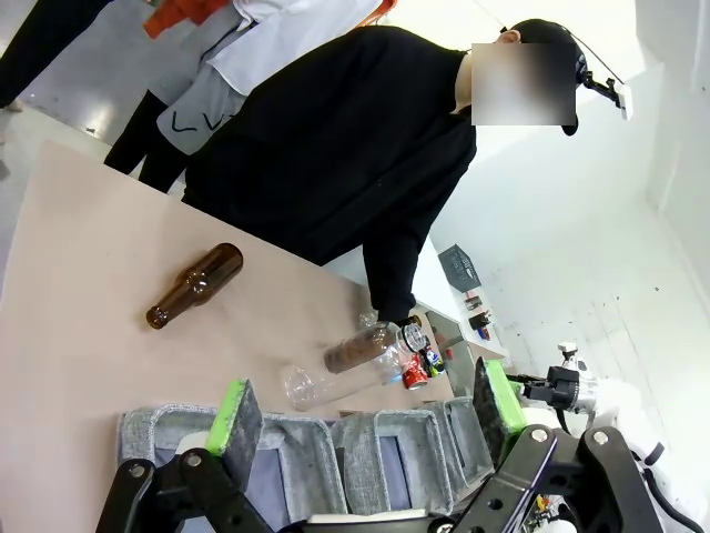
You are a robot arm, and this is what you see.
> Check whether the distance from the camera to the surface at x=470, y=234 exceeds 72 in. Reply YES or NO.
YES
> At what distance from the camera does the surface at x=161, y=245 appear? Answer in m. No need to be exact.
I'd estimate 0.52 m.
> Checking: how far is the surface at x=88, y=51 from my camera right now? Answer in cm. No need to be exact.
Estimated at 142 cm.
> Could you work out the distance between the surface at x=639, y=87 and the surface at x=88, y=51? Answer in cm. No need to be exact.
About 299 cm.
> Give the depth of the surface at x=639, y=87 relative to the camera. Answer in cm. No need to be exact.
Close to 176 cm.
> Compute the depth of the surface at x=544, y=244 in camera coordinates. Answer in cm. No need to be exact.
341 cm or so.
